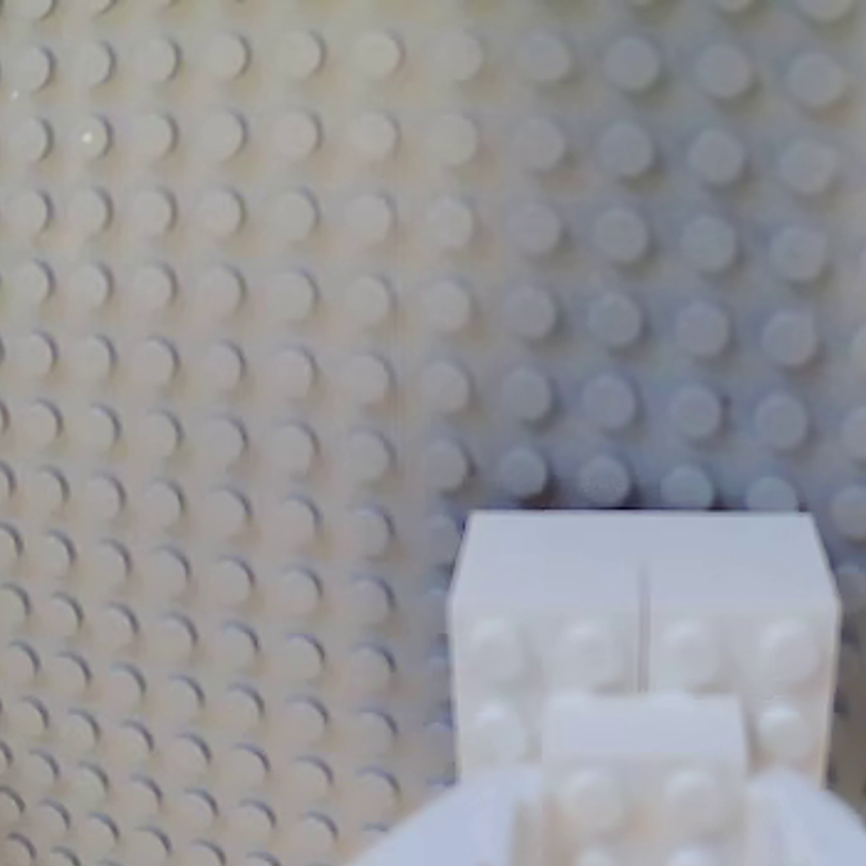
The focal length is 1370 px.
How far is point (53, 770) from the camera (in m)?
0.164
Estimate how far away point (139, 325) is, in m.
0.136
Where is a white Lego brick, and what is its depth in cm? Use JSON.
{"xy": [647, 773], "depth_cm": 11.1}
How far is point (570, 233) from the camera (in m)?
0.125
